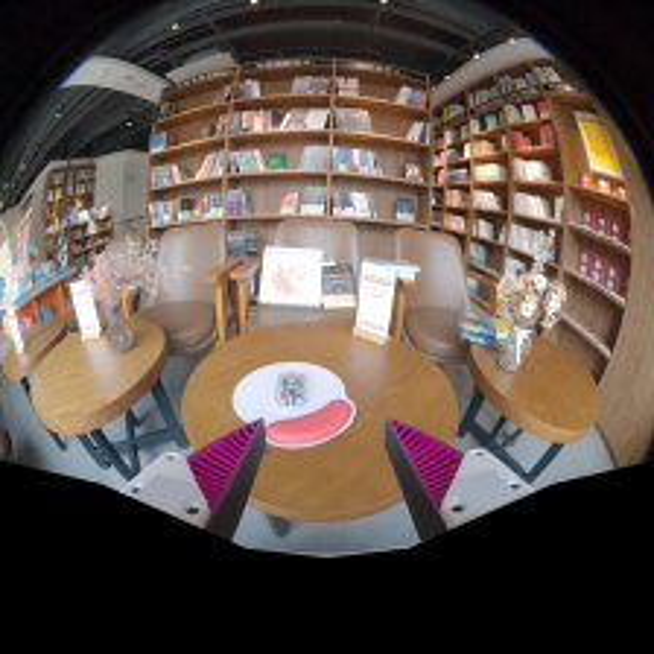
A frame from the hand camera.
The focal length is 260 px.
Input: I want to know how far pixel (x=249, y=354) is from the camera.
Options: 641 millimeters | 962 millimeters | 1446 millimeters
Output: 641 millimeters
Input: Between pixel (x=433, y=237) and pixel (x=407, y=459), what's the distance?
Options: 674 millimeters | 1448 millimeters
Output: 1448 millimeters
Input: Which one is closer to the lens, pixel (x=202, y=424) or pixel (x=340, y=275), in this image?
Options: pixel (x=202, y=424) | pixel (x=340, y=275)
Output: pixel (x=202, y=424)
